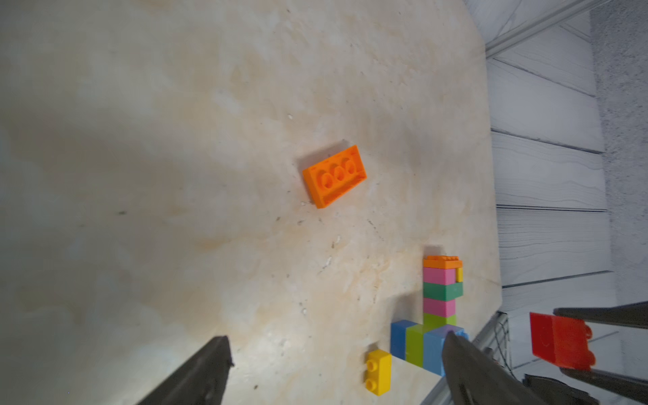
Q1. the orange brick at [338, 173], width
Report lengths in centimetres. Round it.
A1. 3 centimetres.

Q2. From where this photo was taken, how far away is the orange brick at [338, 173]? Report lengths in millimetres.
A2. 197 millimetres.

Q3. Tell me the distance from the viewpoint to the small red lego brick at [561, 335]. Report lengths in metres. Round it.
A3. 0.16 metres.

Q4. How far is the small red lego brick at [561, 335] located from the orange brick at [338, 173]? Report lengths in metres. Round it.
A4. 0.19 metres.

